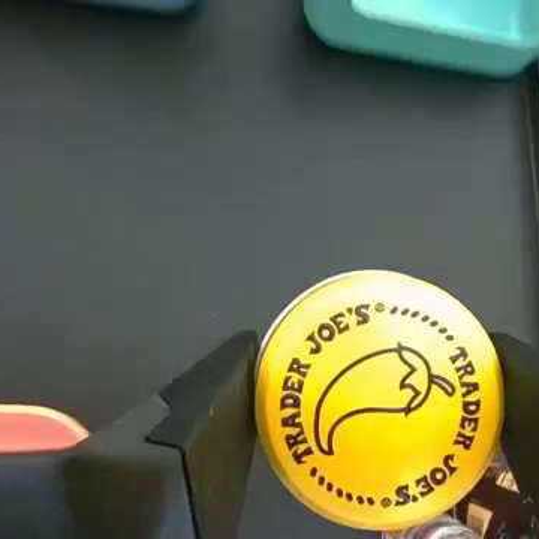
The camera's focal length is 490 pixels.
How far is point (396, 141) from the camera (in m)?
0.345
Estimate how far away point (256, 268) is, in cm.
29.8
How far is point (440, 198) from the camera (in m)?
0.340
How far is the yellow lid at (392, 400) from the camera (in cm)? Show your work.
True size ≈ 4.6 cm
Edges: (256, 400), (502, 400)
Size in the image = 502 − 256 = 246 px
Distance = focal length × true size ÷ size in the image = 490 × 4.6 ÷ 246 = 9.2 cm
